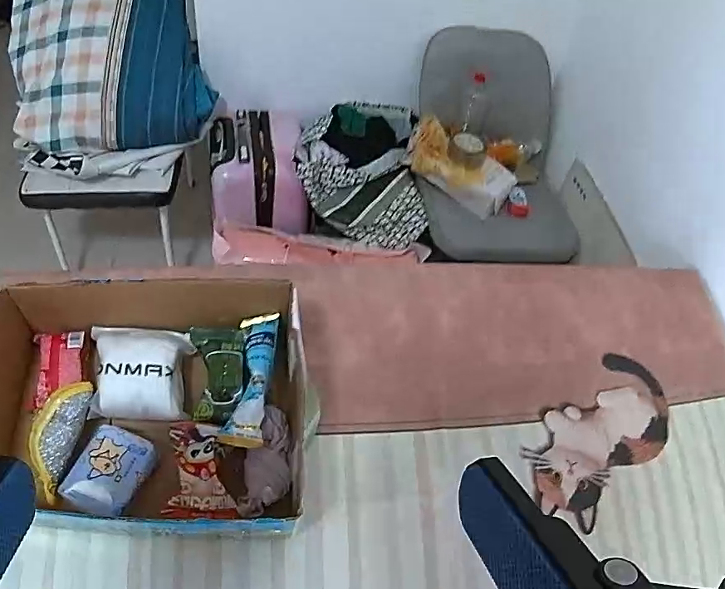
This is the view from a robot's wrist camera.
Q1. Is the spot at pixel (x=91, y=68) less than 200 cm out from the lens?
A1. yes

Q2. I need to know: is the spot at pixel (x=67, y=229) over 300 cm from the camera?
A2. no

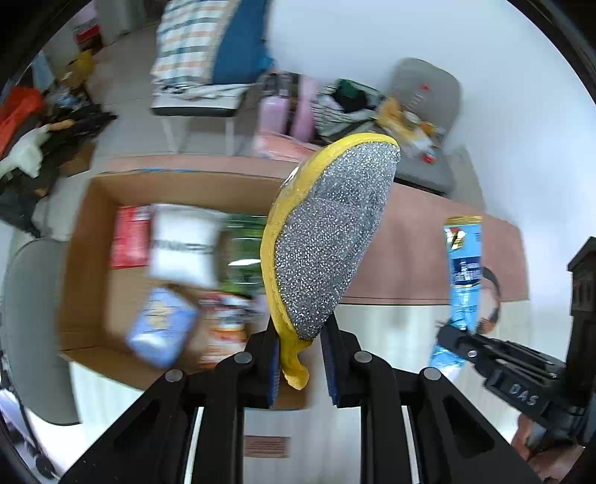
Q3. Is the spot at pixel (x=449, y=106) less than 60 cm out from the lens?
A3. no

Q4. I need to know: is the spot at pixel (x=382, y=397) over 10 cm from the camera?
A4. no

